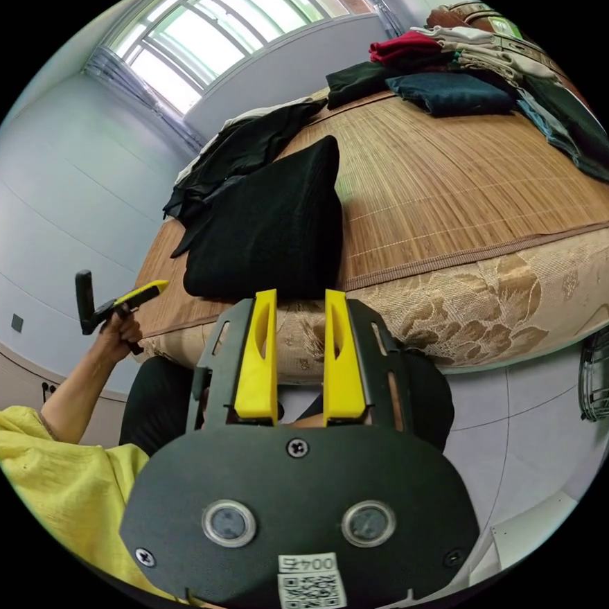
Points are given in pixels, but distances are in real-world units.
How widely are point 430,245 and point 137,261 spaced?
2124 millimetres

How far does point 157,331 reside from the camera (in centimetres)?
53.9

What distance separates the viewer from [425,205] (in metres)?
0.23

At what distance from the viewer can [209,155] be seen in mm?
840

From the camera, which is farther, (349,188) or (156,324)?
(156,324)

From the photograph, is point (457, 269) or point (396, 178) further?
point (396, 178)

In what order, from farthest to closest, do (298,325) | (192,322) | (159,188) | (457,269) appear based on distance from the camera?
(159,188) > (192,322) > (298,325) > (457,269)

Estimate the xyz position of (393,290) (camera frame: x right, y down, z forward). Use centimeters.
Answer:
(10.9, -1.7, 22.2)

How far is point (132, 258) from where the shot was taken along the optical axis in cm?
134.4

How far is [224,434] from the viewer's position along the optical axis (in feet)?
0.15

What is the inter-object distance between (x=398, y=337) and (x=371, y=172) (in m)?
0.32

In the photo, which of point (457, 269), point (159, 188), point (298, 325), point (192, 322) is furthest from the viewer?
point (159, 188)

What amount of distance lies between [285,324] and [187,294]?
0.38 meters

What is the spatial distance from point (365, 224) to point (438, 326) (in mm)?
185

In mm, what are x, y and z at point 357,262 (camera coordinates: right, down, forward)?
(74, -58, 261)

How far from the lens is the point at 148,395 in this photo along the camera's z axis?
0.42 meters

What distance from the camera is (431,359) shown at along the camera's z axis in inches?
9.46

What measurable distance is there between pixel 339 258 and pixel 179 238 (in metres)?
0.89

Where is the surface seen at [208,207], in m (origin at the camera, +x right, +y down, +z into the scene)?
(-0.396, -0.396, 0.677)

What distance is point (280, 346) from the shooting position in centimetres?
30.1

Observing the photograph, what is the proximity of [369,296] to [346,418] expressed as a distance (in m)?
0.20

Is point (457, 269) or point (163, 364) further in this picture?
point (163, 364)

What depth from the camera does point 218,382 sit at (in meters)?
0.07
